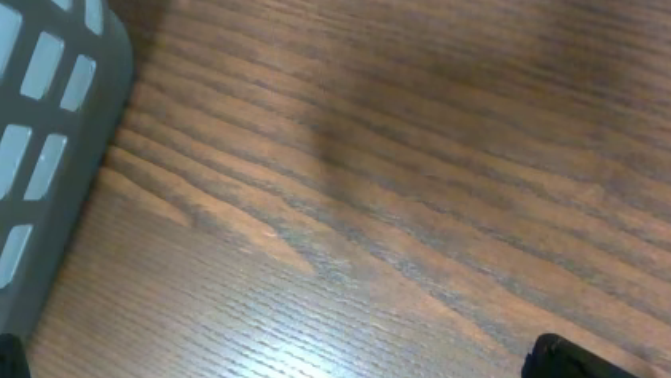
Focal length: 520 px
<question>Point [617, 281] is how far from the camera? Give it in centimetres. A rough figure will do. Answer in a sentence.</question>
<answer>From the lens, point [617, 281] is about 20cm away.</answer>
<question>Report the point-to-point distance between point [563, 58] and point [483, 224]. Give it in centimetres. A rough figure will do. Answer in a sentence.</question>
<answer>As the crow flies, point [563, 58] to point [483, 224] is 7cm.</answer>
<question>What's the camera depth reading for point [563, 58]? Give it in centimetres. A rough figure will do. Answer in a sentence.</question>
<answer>Point [563, 58] has a depth from the camera of 21cm.</answer>
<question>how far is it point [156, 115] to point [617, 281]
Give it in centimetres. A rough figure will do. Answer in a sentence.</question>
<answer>Measured in 3D, the distance from point [156, 115] to point [617, 281] is 20cm.</answer>
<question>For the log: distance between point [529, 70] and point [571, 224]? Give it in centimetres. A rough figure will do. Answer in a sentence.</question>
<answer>Going straight from point [529, 70] to point [571, 224] covers 6cm.</answer>
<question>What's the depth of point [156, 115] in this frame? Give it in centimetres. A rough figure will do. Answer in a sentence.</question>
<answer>In camera coordinates, point [156, 115] has a depth of 23cm.</answer>
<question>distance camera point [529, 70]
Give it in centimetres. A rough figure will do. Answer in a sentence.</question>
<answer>The camera sees point [529, 70] at a depth of 21cm.</answer>
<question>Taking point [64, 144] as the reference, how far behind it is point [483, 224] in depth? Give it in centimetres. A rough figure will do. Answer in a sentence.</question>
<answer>Compared with point [64, 144], point [483, 224] is farther from the lens by 3cm.</answer>
